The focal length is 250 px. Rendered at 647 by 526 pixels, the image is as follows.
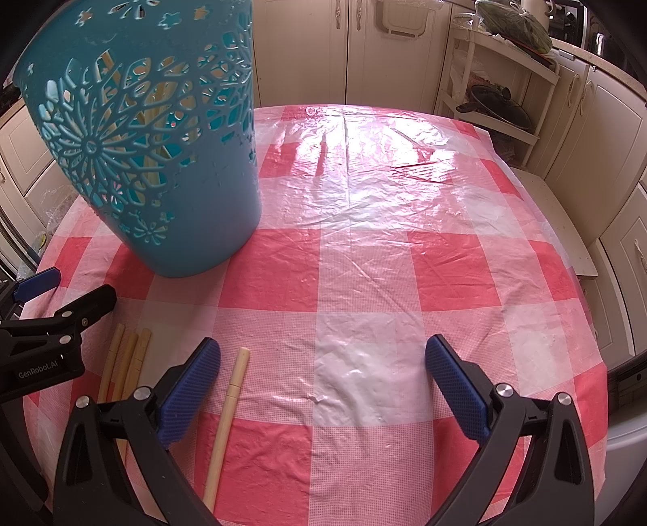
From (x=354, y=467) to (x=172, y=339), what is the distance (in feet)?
0.365

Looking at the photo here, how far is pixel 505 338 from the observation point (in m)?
0.109

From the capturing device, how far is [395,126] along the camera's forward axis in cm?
23.7

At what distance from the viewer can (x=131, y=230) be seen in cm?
9.4

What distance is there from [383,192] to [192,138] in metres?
0.137

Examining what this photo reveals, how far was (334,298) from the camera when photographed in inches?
5.06

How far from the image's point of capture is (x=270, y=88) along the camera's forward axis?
0.818m

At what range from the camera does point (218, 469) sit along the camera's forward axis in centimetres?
7.8

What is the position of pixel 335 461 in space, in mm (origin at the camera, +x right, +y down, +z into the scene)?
(5, 82, 83)

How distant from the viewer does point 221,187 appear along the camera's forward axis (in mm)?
106

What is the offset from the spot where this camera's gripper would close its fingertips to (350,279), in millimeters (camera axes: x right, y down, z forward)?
(14, -32, 5)

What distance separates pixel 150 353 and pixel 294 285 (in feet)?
0.304

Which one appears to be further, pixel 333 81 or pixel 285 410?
pixel 333 81

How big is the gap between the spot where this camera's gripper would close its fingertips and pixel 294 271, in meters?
0.041

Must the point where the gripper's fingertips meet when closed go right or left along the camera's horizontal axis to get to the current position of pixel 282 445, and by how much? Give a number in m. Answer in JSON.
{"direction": "left", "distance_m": 0.019}

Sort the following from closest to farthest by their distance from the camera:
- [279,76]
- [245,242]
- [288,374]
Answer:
[288,374] → [245,242] → [279,76]

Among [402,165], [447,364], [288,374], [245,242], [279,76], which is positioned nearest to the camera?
[447,364]

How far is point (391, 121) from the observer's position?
9.62 inches

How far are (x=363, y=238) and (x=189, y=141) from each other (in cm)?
11.1

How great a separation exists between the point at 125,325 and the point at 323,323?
0.124m

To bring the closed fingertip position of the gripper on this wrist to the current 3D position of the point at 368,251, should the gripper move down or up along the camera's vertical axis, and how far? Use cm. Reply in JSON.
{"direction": "up", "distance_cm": 4.8}

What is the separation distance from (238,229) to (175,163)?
0.062m

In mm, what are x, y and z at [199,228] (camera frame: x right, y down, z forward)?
(-62, -21, 112)

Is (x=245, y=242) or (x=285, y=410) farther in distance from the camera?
(x=245, y=242)

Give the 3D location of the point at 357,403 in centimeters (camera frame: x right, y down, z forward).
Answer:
(1.5, 5.9, 9.9)

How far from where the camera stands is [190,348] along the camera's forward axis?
0.368 feet

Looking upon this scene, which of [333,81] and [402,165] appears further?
[333,81]
